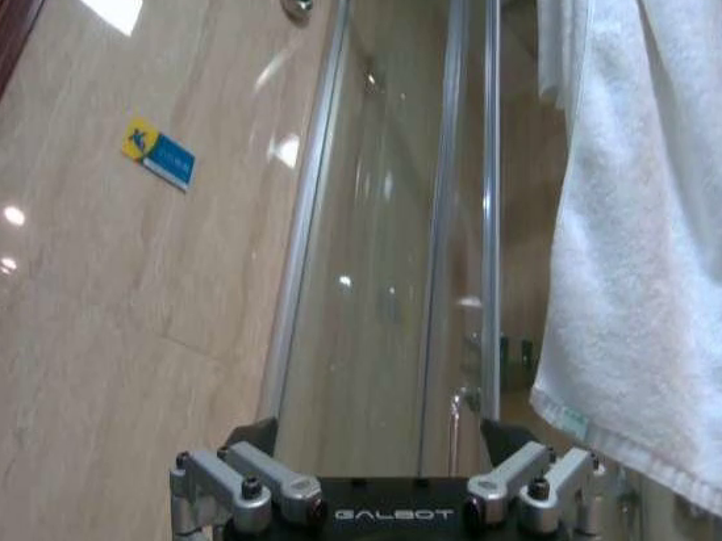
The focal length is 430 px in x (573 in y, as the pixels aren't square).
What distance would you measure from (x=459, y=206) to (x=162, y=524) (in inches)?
24.12

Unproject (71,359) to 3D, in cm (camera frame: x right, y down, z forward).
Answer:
(-43.8, 10.1, 63.9)

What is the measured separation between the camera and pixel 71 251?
2.175 feet

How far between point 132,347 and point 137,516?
0.660ft

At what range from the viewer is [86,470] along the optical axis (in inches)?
24.64

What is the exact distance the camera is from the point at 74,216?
2.210 feet

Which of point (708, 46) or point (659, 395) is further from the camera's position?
point (708, 46)

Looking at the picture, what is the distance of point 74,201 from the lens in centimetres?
67.7

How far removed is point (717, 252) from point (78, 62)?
0.904 metres

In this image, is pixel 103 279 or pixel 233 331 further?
pixel 233 331

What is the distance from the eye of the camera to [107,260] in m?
0.695

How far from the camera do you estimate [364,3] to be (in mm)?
1154

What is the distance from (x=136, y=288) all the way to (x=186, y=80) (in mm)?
327

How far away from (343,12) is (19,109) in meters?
0.763

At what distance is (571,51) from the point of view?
55.6 centimetres

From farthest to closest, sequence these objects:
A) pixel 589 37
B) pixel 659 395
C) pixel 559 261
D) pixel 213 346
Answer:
pixel 213 346 > pixel 589 37 > pixel 559 261 > pixel 659 395

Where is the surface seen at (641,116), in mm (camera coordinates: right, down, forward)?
(297, -123, 459)

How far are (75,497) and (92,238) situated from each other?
297 millimetres

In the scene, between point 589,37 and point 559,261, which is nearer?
point 559,261

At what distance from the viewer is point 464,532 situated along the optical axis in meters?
0.119

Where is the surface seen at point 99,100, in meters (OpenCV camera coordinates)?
(-0.443, -0.216, 0.728)

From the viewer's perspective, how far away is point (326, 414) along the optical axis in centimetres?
77.0

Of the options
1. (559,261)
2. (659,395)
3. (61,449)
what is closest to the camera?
(659,395)
